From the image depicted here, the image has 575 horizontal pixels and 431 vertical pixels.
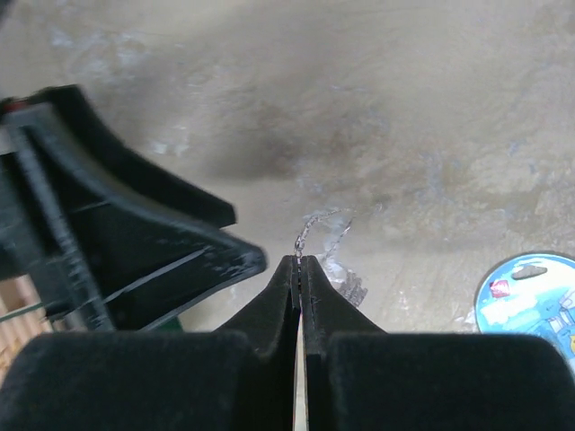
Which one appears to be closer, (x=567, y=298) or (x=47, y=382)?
(x=47, y=382)

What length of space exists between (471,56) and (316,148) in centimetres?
11.9

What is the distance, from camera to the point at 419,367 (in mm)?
32

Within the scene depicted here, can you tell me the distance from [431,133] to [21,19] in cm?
37.2

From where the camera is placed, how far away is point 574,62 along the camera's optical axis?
23.0 cm

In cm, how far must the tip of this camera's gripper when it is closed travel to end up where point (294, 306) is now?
5.5

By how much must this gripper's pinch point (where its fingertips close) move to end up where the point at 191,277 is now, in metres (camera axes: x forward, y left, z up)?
(0.036, 0.050, -0.012)

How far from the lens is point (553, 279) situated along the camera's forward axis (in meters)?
0.248

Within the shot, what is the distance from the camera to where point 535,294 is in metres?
0.253

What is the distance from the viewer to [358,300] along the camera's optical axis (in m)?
0.296

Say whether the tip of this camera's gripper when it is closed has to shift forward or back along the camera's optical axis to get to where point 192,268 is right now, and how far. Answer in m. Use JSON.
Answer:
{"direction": "forward", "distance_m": 0.035}

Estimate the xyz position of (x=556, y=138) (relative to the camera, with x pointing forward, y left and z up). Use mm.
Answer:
(239, -170, 49)

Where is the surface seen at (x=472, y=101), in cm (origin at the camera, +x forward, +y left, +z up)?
(25.2, -12.2, 7.5)

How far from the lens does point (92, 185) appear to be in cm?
14.8

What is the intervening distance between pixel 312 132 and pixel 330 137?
0.047ft

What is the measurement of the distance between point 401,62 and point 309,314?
228mm

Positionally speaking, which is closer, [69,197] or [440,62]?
[69,197]

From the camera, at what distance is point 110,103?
343 millimetres

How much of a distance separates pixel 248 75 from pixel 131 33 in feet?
0.365

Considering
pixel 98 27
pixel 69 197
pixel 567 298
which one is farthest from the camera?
pixel 98 27

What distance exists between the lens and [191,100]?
1.042 feet

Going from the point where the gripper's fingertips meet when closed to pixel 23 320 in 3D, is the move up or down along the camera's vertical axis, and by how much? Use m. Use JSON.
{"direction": "down", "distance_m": 0.071}

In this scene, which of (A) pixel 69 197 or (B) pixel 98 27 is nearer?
(A) pixel 69 197

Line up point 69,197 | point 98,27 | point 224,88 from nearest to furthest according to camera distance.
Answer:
point 69,197 → point 224,88 → point 98,27

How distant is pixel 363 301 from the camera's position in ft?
0.968

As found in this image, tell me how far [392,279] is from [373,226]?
0.042 m

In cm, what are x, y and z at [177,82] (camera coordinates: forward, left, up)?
(31.9, 8.8, 10.7)
